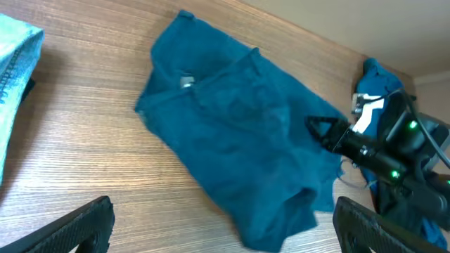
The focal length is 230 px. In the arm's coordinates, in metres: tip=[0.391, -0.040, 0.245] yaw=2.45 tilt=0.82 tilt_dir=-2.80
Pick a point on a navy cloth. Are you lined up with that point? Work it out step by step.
Navy cloth: pixel (223, 106)
Spot straight below the gripper: (134, 187)
Error right in the picture ~ 0.129 m
Error up in the picture ~ 0.134 m
Picture right, in the arm's axes = (cos(yaw), sin(yaw)) = (cos(2.45), sin(2.45)) = (-0.770, 0.638)
Picture up, in the arm's axes = (-sin(yaw), cos(yaw)) = (-0.638, -0.770)
Move = error right * picture right + error up * picture up = 0.129 * (-0.770, 0.638) + 0.134 * (-0.638, -0.770) = (-0.185, -0.021) m
Target = tip + move = (0.391, -0.040) + (-0.185, -0.021) = (0.206, -0.061) m
Length of the move = sqrt((-0.185)**2 + (-0.021)**2) = 0.186 m
Lined up (within 0.02 m)? 0.186 >= 0.02, so no
